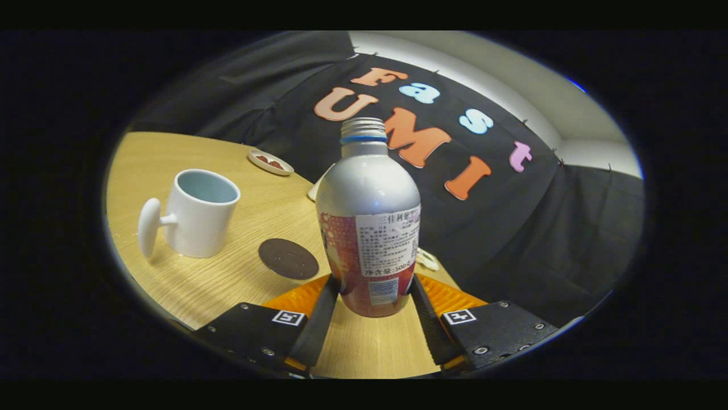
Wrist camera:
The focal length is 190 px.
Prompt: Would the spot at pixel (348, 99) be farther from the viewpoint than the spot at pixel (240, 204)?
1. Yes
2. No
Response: 1

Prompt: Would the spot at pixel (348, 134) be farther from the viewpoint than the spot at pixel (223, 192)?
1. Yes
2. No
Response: 2

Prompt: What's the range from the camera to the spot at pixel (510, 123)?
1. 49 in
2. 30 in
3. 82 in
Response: 2

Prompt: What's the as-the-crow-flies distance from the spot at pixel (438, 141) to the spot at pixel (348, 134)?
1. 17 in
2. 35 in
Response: 2

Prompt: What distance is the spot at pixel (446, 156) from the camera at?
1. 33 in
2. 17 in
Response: 1

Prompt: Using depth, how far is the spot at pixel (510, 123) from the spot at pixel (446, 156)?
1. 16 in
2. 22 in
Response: 2

